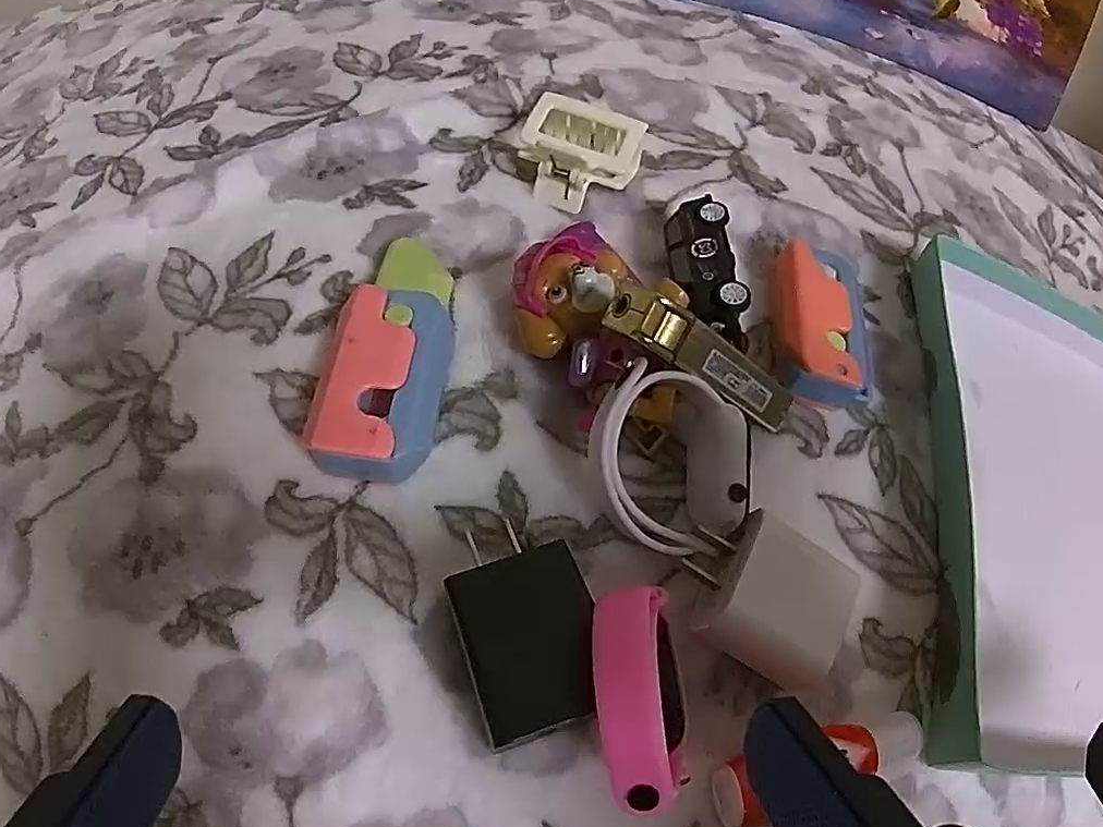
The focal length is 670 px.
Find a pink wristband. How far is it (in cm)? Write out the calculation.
Pixel: (639, 696)
Opposite edges: (595, 704), (663, 699)
Apparent span = √((663 − 595)² + (704 − 699)²) = 68 px
True span ≈ 1.7 cm
Depth = focal length × true span ÷ apparent span = 670 × 1.7 ÷ 68 = 16.8 cm
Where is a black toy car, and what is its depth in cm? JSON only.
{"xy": [707, 258], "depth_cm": 22.5}
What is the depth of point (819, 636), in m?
0.177
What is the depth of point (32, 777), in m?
0.189
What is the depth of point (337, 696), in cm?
20.0
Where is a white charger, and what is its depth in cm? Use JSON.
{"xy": [784, 607], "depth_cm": 17.8}
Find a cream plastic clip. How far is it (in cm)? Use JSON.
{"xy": [584, 144], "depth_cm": 25.9}
